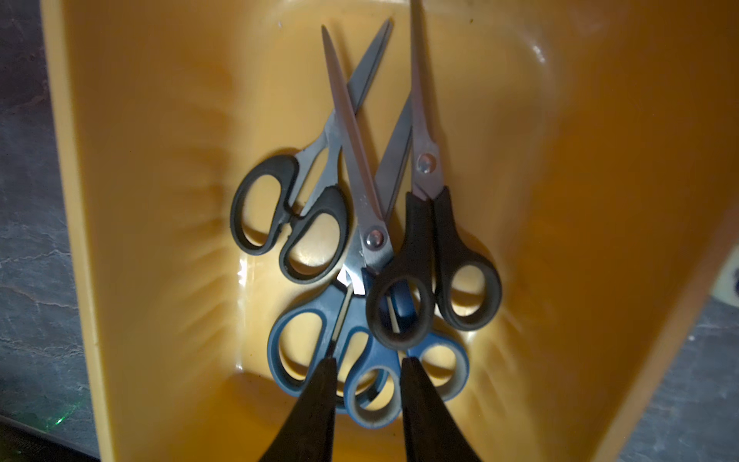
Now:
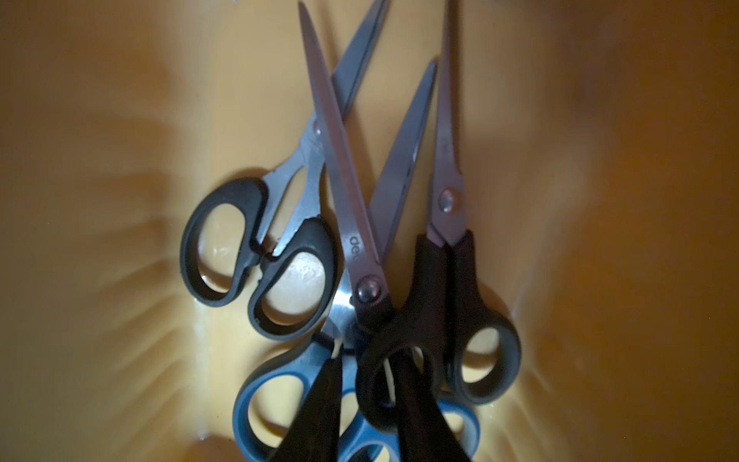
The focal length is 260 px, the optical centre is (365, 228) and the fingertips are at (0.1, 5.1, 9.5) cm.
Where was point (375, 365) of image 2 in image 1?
[378, 294]
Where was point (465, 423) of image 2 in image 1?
[456, 358]
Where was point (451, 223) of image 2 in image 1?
[430, 181]
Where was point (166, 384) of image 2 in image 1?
[215, 319]
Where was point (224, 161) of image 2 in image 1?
[267, 142]
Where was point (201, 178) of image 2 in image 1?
[249, 156]
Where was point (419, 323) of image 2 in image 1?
[411, 261]
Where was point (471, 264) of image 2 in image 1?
[449, 212]
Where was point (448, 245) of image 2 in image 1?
[430, 199]
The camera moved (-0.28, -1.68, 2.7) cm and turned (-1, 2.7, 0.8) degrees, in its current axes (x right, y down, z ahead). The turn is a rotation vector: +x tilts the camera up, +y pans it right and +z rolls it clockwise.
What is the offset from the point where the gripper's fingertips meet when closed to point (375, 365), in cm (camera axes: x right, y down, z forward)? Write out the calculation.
In image 1: (378, 294)
Lens distortion: small
With the camera's turn undone = (378, 294) rotated by (1, -2.7, -0.8) degrees = (367, 289)
Disparity in y = 289 − 365 = -76 px
Pixels from centre = 289 − 228 = 61 px
Depth = (focal length × move down − pixels from centre × move ahead) ÷ disparity = (260 × (-1.68) − 61 × 2.7) ÷ (-76) = (-436.8 − 164.7) ÷ (-76) = -601.5 ÷ (-76) = 7.9 cm
Right of the camera ≈ 0.3 cm
Down from the camera ≈ 3.9 cm
Offset = (right, down, depth) − fingertips = (0.3, 3.9, 7.9) − (0.1, 5.1, 9.5) = (0.2, -1.2, -1.6) cm
Between the fingers? maybe
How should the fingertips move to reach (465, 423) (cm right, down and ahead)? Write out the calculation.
In image 1: (456, 358)
Lens distortion: small
With the camera's turn undone = (456, 358) rotated by (1, -2.7, -0.8) degrees = (443, 349)
Disparity in y = 349 − 423 = -74 px
Pixels from centre = 349 − 228 = 121 px
Depth = (focal length × move down − pixels from centre × move ahead) ÷ disparity = (260 × (-1.68) − 121 × 2.7) ÷ (-74) = (-436.8 − 326.7) ÷ (-74) = -763.5 ÷ (-74) = 10.3 cm
Right of the camera ≈ 4.0 cm
Down from the camera ≈ 7.3 cm
Offset = (right, down, depth) − fingertips = (4.0, 7.3, 10.3) − (0.1, 5.1, 9.5) = (3.9, 2.2, 0.8) cm
Between the fingers? no
